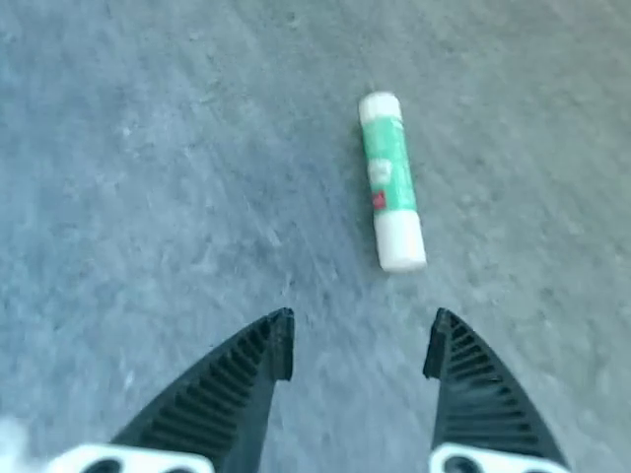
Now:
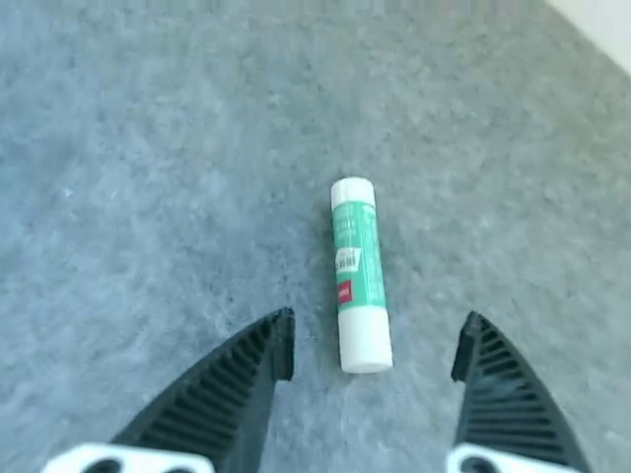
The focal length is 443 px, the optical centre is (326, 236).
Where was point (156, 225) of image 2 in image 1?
[206, 155]
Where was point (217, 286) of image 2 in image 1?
[264, 203]
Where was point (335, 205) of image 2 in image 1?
[364, 120]
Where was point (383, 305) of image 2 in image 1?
[414, 210]
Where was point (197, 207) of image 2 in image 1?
[239, 135]
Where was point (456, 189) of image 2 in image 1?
[482, 94]
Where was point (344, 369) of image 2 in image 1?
[382, 267]
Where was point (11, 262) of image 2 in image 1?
[91, 197]
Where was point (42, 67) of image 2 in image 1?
[84, 19]
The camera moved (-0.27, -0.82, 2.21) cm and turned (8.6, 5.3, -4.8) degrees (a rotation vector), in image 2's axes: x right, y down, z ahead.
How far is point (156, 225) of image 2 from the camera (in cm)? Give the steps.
In image 1: (206, 155)
Lens distortion: small
With the camera's turn undone = (206, 155) rotated by (-8.6, -5.3, 4.8) degrees = (168, 209)
Shift in y = 209 - 225 = -16 px
Pixels from centre = 209 - 236 = -27 px
Depth = (focal length * move down - pixels from centre * move ahead) / shift = (443 * (-0.82) - (-27) * 2.21) / (-16) = (-363.26 - (-59.67)) / (-16) = -303.59 / (-16) = 19.0 cm
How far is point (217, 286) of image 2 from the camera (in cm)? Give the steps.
In image 1: (264, 203)
Lens distortion: small
With the camera's turn undone = (264, 203) rotated by (-8.6, -5.3, 4.8) degrees = (222, 263)
Shift in y = 263 - 286 = -23 px
Pixels from centre = 263 - 236 = 27 px
Depth = (focal length * move down - pixels from centre * move ahead) / shift = (443 * (-0.82) - 27 * 2.21) / (-23) = (-363.26 - 59.67) / (-23) = -422.93 / (-23) = 18.4 cm
